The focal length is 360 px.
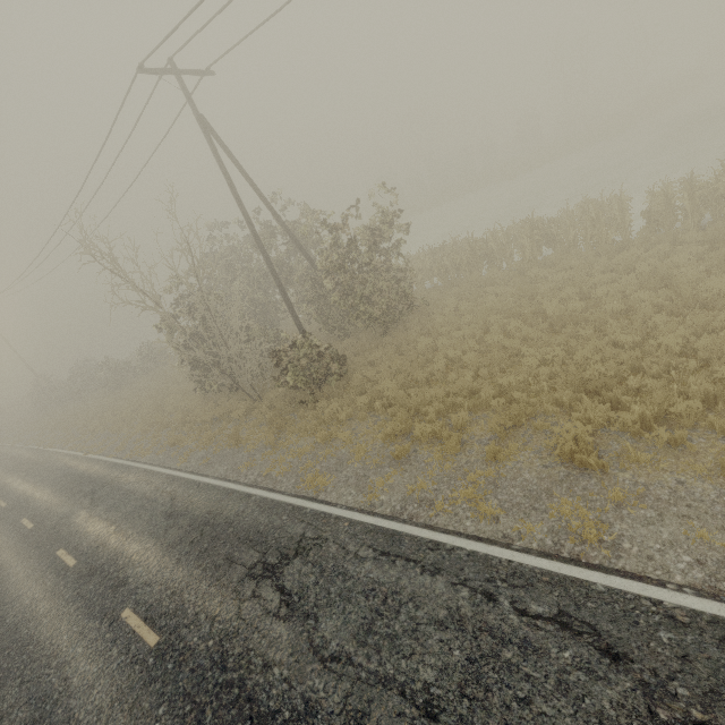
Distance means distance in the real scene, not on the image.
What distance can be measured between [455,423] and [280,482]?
521 centimetres

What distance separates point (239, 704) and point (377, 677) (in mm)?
2282

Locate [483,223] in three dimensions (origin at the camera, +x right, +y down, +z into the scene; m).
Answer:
(9.49, -10.91, 28.50)

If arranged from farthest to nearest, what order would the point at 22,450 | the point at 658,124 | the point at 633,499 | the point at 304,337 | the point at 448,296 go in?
the point at 658,124, the point at 22,450, the point at 448,296, the point at 304,337, the point at 633,499

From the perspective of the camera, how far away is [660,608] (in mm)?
4480

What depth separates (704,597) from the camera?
174 inches

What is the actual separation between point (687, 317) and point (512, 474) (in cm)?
591

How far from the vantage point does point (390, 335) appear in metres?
16.5

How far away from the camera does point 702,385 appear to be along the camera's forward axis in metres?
6.87

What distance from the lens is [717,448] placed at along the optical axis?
595cm

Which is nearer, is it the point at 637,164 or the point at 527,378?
the point at 527,378

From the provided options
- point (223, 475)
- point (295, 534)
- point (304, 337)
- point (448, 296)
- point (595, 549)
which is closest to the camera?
point (595, 549)

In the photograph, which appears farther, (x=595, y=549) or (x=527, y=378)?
(x=527, y=378)

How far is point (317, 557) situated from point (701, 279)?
454 inches

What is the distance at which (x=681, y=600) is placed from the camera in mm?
4473

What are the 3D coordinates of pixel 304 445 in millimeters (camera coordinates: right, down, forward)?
(-1794, 2561, 11148)

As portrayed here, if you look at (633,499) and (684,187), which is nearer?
(633,499)

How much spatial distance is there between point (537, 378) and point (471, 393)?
175cm

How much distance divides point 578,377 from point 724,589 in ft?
15.3

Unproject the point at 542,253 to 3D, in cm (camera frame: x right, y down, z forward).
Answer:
(848, -516, 1712)

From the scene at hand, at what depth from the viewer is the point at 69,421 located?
2967cm

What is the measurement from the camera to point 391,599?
593 centimetres

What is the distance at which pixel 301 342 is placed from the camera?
13383 mm
